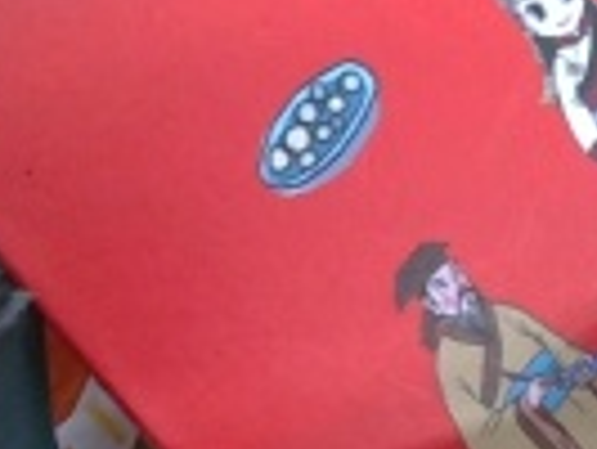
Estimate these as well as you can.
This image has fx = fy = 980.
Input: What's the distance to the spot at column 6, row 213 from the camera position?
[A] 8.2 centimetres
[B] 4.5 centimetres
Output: A
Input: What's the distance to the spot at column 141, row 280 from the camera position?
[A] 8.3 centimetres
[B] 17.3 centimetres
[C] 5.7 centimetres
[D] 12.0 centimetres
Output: A
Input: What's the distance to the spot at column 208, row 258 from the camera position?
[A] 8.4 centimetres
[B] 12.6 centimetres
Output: A
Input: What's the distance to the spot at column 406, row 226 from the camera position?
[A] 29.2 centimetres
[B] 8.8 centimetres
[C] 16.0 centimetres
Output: B
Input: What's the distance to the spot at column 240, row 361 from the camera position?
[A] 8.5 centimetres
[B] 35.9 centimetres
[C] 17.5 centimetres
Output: A
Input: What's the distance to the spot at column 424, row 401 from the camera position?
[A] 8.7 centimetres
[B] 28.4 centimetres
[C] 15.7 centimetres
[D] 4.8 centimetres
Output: A
